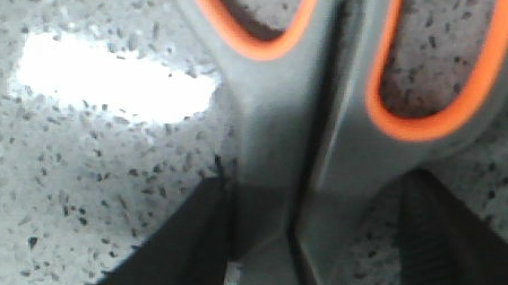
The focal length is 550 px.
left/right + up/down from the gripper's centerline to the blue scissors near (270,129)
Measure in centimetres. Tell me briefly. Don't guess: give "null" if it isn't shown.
null
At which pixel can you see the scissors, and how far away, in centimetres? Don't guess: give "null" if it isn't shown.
(281,111), 11.0 centimeters
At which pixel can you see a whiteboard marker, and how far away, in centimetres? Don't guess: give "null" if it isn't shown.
null
